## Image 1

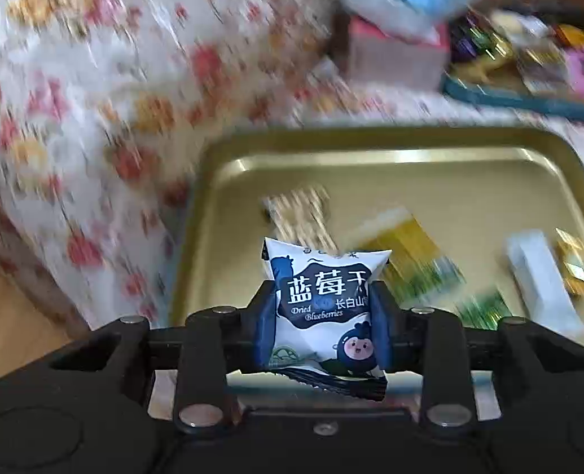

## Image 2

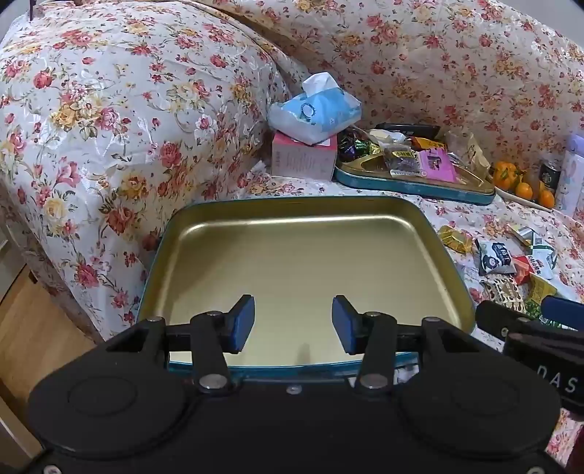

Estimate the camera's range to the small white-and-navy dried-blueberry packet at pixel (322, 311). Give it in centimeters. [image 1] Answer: 13.8 cm.
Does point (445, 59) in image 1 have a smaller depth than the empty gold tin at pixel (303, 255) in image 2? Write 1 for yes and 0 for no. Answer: 0
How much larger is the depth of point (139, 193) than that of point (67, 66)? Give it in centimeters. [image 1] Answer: 4.8 cm.
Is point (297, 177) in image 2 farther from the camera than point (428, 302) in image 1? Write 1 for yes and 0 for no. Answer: 1
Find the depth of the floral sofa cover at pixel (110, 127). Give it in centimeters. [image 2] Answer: 18.9 cm.
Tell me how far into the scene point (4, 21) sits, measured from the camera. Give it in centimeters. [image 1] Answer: 17.3 cm.
